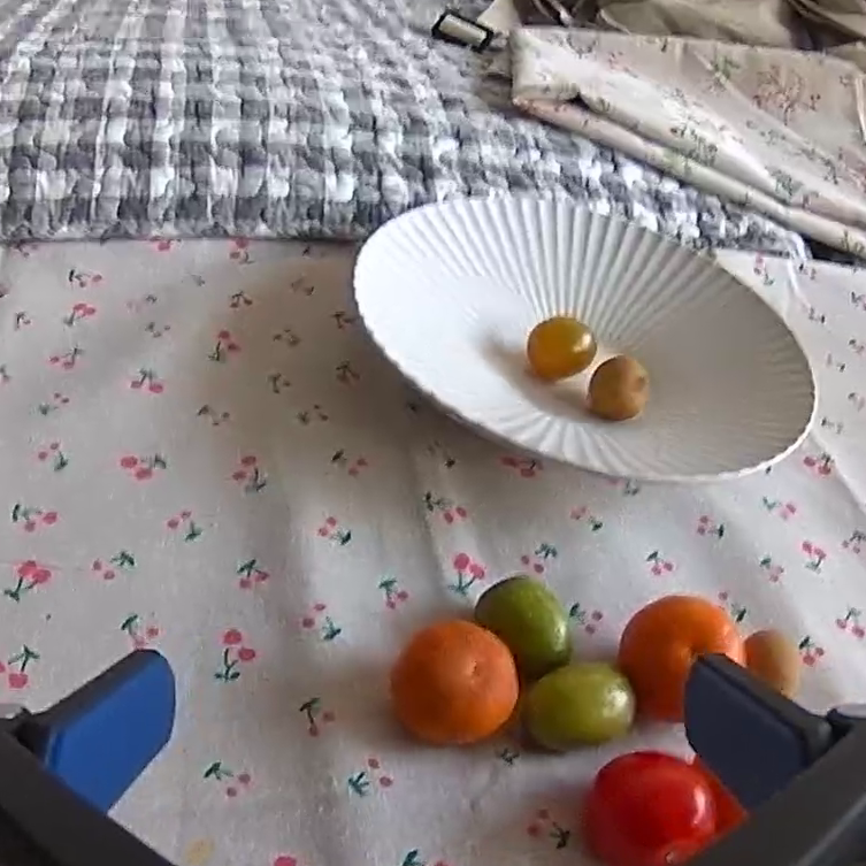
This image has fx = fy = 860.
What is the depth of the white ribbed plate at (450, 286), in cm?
38.1
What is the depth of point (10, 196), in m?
0.398
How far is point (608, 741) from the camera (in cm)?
25.1
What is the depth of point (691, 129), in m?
0.519
